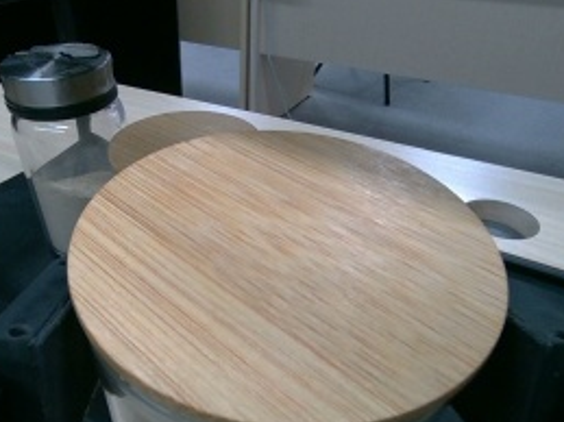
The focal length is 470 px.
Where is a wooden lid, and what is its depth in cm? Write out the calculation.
Location: (288, 286)
Opposite edges: (67, 272), (506, 299)
Span in the image = sqrt((506 - 67)**2 + (299 - 272)**2) = 440 px
Physical span ~ 5.7 cm
Depth = focal length * physical span / span in the image = 470 * 5.7 / 440 = 6.1 cm
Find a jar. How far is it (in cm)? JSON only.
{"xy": [64, 105], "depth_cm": 21.9}
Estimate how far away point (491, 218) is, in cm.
34.4
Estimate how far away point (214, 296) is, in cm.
6.0
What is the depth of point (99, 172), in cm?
24.4
